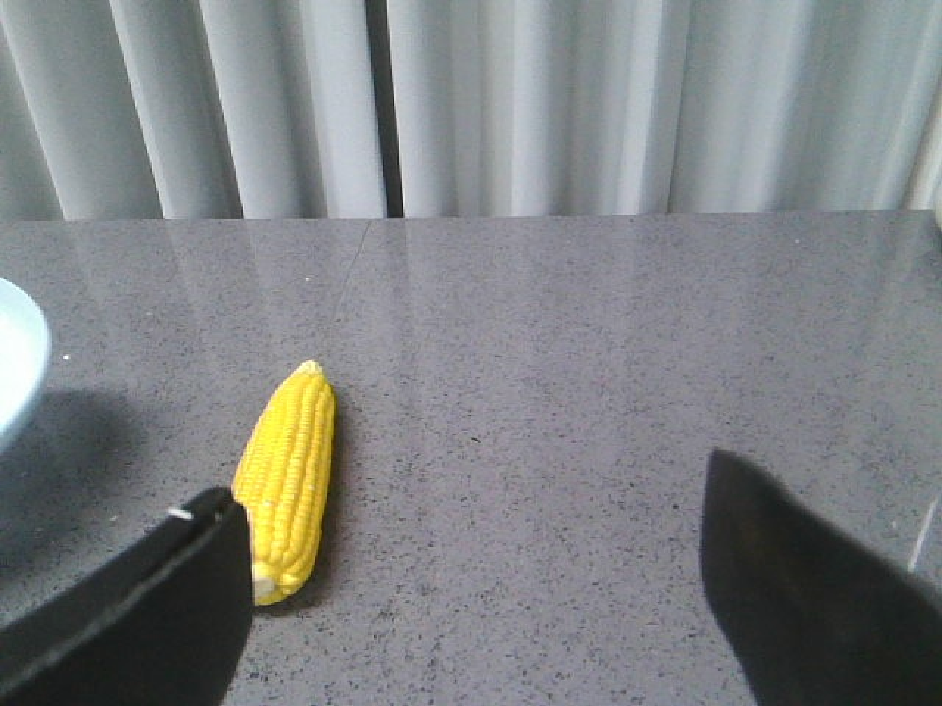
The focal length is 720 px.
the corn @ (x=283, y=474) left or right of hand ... left
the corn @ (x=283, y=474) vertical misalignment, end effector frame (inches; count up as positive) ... -4.9
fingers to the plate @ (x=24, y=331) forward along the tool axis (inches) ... 10.5
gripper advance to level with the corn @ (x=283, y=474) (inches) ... 8.8
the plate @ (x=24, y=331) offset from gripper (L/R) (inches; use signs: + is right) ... -9.5
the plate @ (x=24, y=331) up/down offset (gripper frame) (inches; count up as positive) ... -2.5
